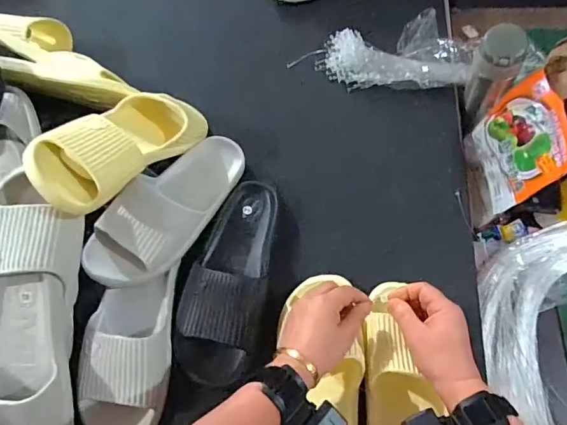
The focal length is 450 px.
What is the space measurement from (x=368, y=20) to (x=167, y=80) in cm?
37.3

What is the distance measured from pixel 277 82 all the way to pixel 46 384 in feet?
1.778

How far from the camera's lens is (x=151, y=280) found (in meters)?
0.561

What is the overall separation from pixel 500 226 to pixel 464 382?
38.7 centimetres

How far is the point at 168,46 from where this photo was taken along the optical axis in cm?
78.6

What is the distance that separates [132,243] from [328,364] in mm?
283

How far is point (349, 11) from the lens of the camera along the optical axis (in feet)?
2.676

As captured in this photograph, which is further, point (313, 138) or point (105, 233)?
point (313, 138)

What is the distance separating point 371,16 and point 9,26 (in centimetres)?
59.8

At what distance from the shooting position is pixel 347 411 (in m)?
0.509

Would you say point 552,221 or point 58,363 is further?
point 552,221

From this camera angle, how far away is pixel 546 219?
2.361 feet

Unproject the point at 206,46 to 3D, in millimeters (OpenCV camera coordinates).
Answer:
(-135, -291, 780)

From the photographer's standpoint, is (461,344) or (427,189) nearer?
(461,344)

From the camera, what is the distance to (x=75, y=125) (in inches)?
20.74

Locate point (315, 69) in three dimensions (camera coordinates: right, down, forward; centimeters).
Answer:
(5.4, -24.1, 75.3)

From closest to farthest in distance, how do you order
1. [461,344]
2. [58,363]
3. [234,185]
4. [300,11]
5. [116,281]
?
[461,344]
[58,363]
[116,281]
[234,185]
[300,11]

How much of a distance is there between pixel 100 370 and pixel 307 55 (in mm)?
573

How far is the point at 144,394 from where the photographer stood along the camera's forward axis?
1.659ft

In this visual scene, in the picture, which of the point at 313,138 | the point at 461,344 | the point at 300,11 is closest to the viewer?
the point at 461,344

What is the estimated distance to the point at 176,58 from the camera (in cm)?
77.5

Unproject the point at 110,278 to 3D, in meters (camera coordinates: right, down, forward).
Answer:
(-0.217, 0.083, 0.560)

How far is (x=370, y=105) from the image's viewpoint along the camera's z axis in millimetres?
729
